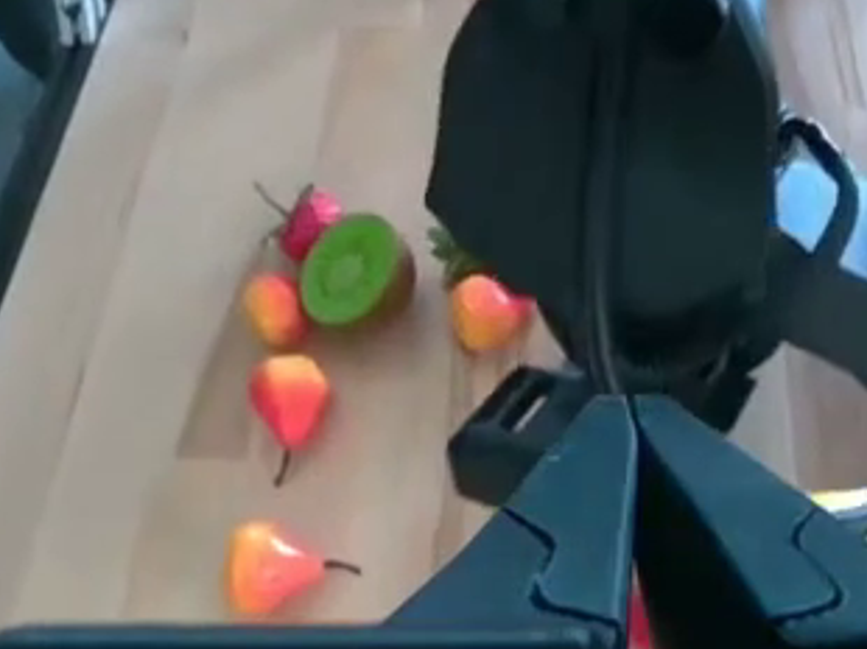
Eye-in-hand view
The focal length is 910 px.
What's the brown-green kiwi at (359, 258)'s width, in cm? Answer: I'd say 5.0 centimetres.
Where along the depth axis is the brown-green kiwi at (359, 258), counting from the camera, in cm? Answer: Looks like 38.1 centimetres.
